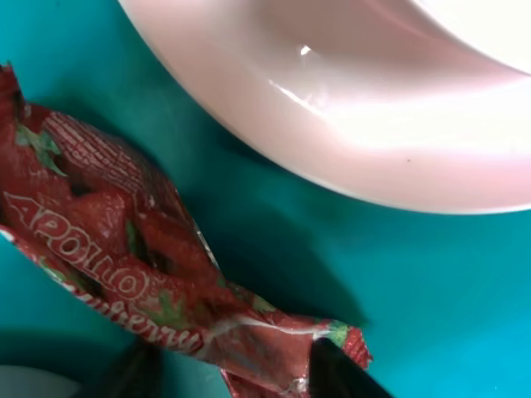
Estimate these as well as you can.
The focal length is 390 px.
* **end effector lateral offset to the red snack wrapper:** left 4 centimeters
* **the red snack wrapper depth:** 8 centimeters
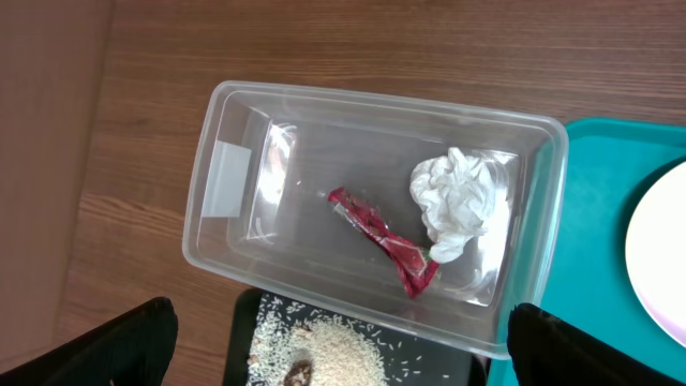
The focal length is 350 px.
* **end effector lateral offset to the red wrapper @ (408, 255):** right 7 centimeters
* **the red wrapper depth:** 35 centimeters
